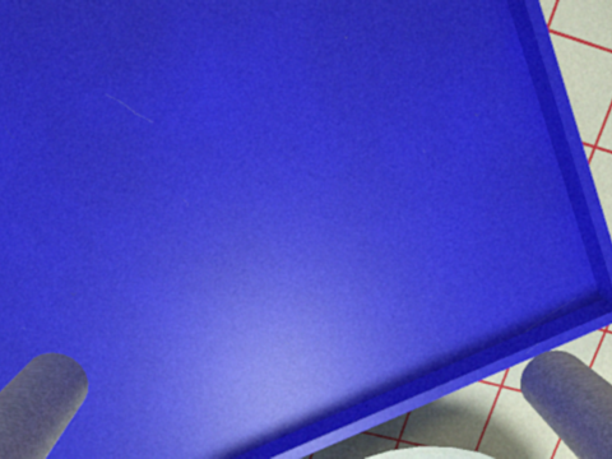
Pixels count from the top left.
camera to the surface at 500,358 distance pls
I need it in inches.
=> Depth: 8.7 in.
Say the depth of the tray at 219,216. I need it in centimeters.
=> The depth is 20.7 cm.
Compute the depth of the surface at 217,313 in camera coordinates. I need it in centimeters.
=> Depth: 21.5 cm.
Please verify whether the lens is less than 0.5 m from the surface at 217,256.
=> Yep
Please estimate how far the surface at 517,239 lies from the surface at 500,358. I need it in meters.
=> Straight line: 0.052 m.
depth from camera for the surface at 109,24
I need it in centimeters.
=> I'd estimate 18.8 cm.
